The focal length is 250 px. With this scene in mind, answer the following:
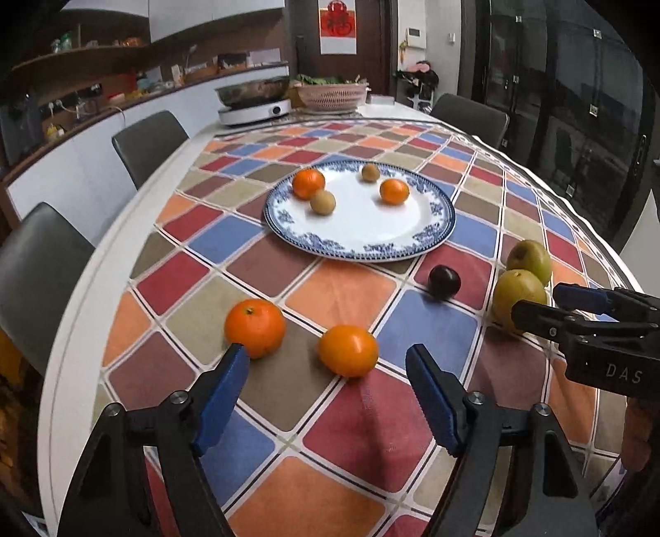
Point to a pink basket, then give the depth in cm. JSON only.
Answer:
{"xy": [332, 97], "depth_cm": 61.4}

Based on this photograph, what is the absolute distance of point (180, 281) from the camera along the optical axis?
216 mm

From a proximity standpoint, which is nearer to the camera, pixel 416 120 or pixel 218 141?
pixel 218 141

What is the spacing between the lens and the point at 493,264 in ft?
0.710

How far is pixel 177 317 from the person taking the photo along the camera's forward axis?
0.189m

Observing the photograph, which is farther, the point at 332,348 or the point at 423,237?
the point at 423,237

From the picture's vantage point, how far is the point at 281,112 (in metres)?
0.654

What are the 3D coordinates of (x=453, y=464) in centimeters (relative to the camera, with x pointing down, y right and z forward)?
(10.9, 7.6, 10.8)

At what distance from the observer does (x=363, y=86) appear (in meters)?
0.611

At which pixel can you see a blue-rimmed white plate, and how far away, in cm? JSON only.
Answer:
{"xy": [437, 235], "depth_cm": 22.8}

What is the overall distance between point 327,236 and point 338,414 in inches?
6.29

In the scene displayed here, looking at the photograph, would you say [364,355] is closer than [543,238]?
Yes

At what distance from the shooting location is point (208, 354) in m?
0.166

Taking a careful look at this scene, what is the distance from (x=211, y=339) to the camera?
174 mm

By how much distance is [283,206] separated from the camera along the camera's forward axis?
0.904 feet

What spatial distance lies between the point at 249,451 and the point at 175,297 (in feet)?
0.493

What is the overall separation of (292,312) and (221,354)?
0.062m

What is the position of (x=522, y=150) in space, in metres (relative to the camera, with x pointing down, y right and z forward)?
(-0.833, 1.246, 1.090)

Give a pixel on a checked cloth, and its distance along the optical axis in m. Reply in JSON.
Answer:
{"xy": [342, 288], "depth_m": 0.204}

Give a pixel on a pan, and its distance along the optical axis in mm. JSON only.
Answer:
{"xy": [253, 92], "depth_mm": 579}

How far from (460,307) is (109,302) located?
1.132 ft
